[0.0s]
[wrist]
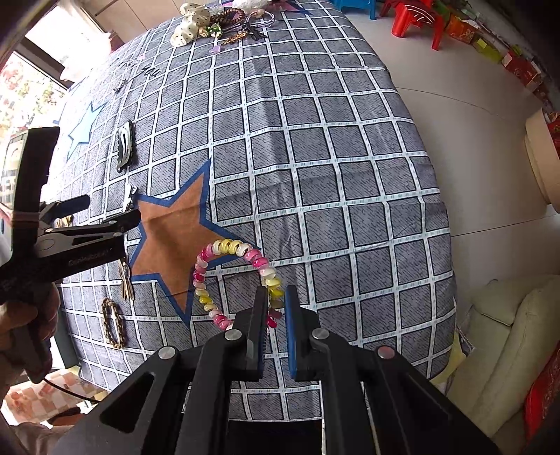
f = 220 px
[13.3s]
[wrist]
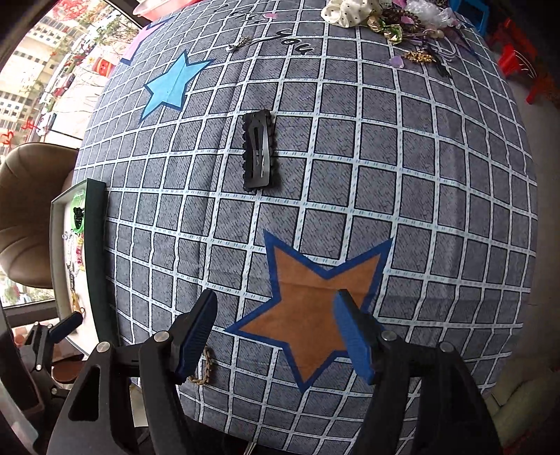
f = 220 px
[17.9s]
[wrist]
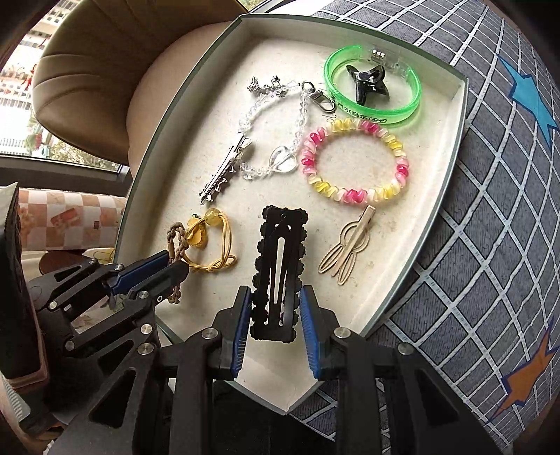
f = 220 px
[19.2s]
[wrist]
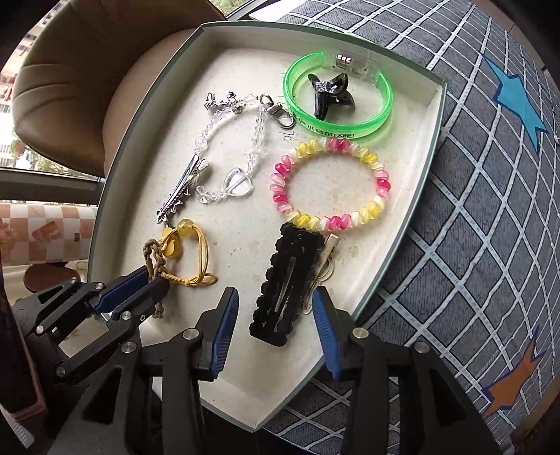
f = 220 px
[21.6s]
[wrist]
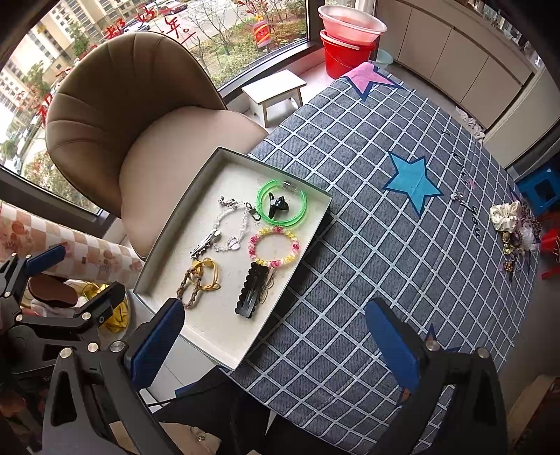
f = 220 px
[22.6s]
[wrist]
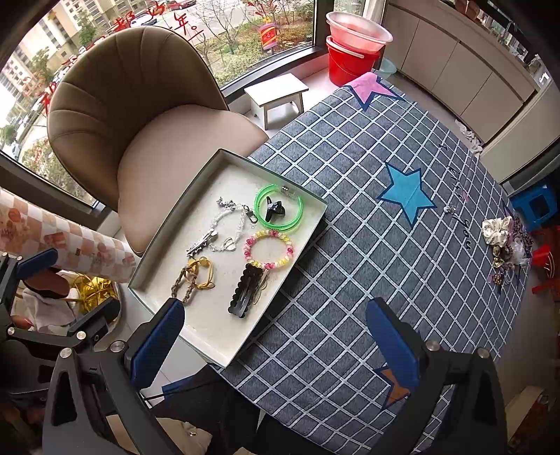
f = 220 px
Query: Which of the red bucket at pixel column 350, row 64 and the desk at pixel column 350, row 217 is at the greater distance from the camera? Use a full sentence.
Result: Of the pair the red bucket at pixel column 350, row 64 and the desk at pixel column 350, row 217, the one farther out is the red bucket.
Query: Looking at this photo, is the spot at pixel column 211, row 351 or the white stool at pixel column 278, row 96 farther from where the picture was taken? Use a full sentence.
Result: For the spot at pixel column 211, row 351 versus the white stool at pixel column 278, row 96, the deeper object is the white stool at pixel column 278, row 96.
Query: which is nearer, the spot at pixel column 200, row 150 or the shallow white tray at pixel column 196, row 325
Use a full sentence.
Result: Of the two, the spot at pixel column 200, row 150 and the shallow white tray at pixel column 196, row 325, the one nearest the camera is the shallow white tray at pixel column 196, row 325.
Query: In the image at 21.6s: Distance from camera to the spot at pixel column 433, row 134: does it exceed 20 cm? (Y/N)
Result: Y
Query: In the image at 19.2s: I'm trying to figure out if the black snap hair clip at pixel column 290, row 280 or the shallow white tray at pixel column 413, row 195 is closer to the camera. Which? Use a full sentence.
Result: Of the black snap hair clip at pixel column 290, row 280 and the shallow white tray at pixel column 413, row 195, the shallower in depth is the shallow white tray.
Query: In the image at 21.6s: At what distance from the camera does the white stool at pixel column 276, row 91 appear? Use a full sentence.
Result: The white stool at pixel column 276, row 91 lies at roughly 85.8 cm from the camera.
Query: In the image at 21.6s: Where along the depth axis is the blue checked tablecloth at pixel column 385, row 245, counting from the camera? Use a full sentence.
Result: The range from the camera to the blue checked tablecloth at pixel column 385, row 245 is 30.8 cm.
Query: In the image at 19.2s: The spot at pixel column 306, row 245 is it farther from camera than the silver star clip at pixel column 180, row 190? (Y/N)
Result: N
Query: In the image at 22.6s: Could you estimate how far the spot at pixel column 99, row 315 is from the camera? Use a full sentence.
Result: The photo places the spot at pixel column 99, row 315 at a depth of 10.4 cm.
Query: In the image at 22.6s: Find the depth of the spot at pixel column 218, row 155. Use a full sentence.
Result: The spot at pixel column 218, row 155 has a depth from the camera of 34.9 cm.
